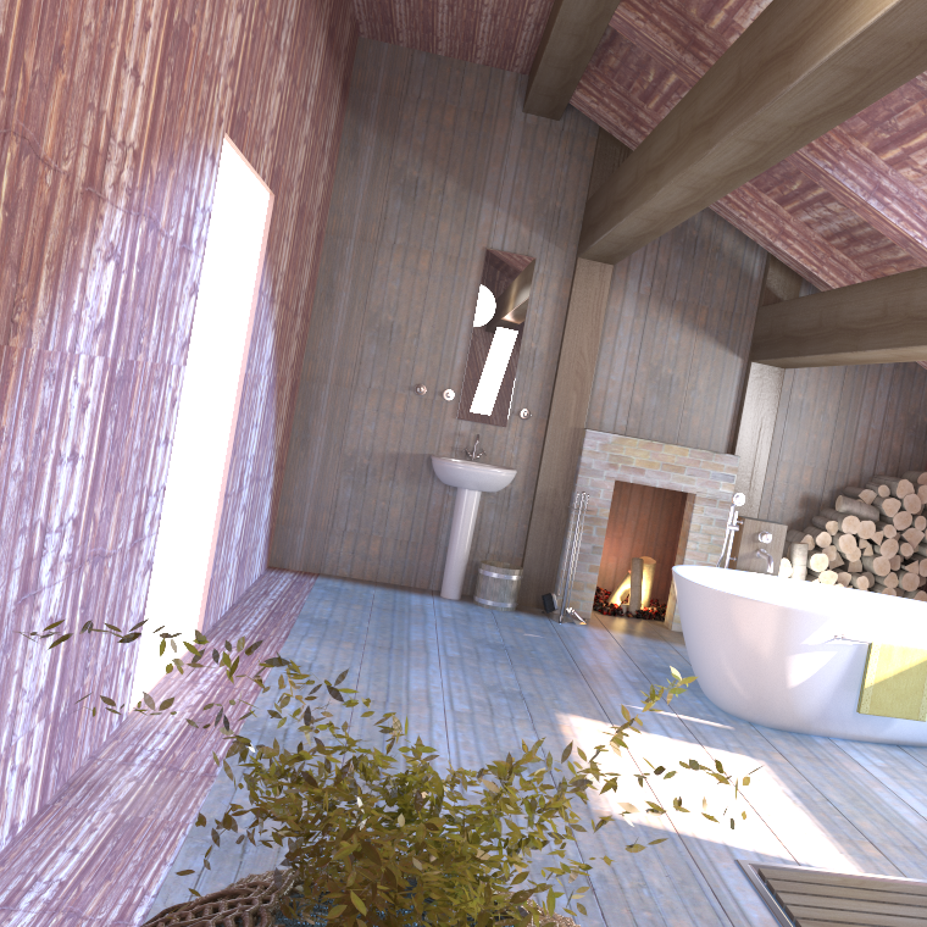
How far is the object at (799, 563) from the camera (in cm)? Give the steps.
Endpoints: (798, 542), (798, 579)
Physical size ≈ 26.0 cm
Size in the image = 579 − 542 = 37 px
Focal length ≈ 1080 px
Depth = focal length × physical size / size in the image = 1080 × 26.0 / 37 = 758.9 cm
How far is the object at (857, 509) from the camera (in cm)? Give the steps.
Endpoints: (835, 500), (879, 516)
Physical size ≈ 33.2 cm
Size in the image = √((879 − 835)² + (516 − 500)²) = 47 px
Depth = focal length × physical size / size in the image = 1080 × 33.2 / 47 = 762.9 cm
